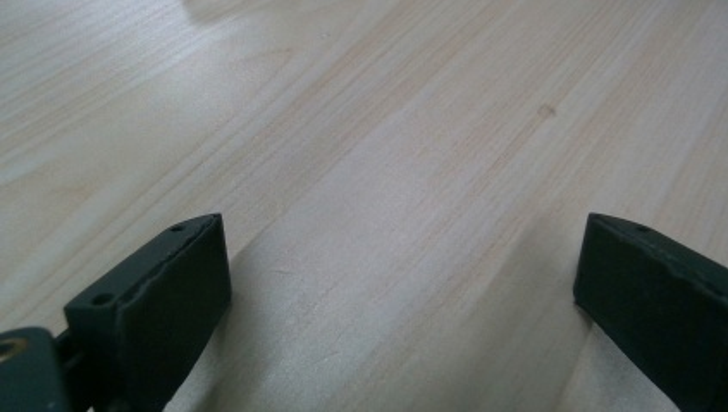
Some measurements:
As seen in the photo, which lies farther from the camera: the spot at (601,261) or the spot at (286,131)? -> I'd go with the spot at (286,131).
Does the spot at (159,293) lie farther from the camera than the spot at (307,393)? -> no
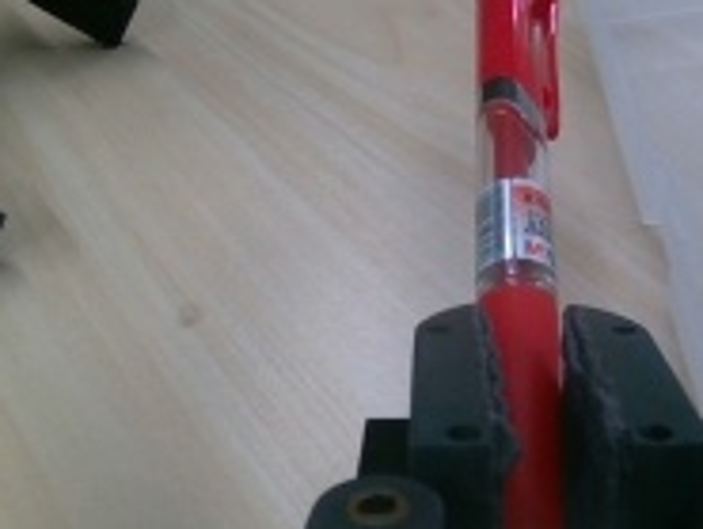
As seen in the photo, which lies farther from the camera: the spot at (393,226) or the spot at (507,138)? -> I'd go with the spot at (393,226).
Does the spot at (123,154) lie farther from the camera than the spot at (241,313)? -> yes
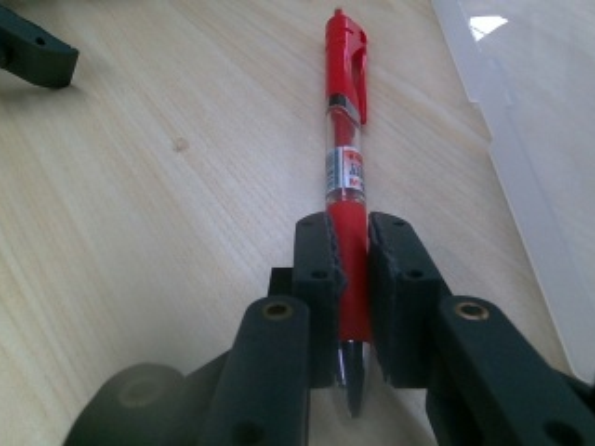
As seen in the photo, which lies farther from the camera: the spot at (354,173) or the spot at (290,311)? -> I'd go with the spot at (354,173).
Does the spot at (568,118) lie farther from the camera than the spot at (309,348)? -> yes
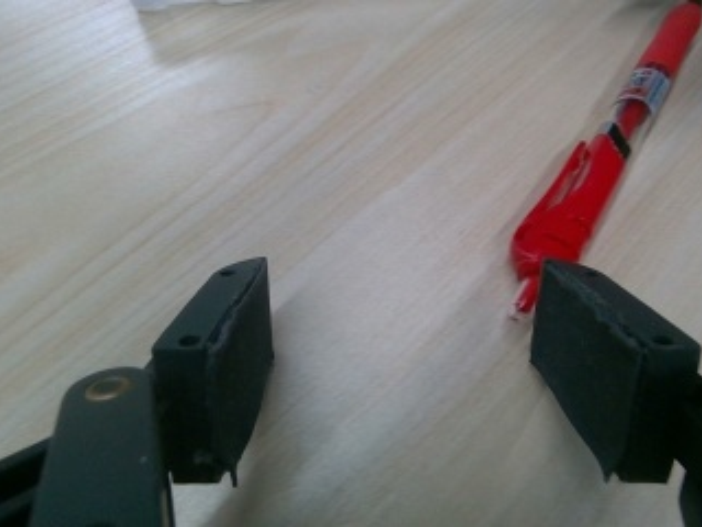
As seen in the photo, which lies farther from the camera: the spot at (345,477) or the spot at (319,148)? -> I'd go with the spot at (319,148).
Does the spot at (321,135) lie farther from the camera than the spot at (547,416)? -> yes
